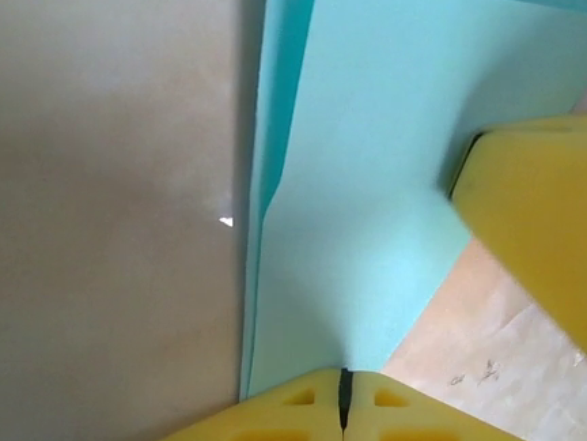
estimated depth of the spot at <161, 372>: 0.072 metres
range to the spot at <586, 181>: 0.072 metres
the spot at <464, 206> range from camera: 0.088 metres
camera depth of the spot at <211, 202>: 0.067 metres
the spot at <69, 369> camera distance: 0.064 metres
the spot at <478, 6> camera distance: 0.081 metres
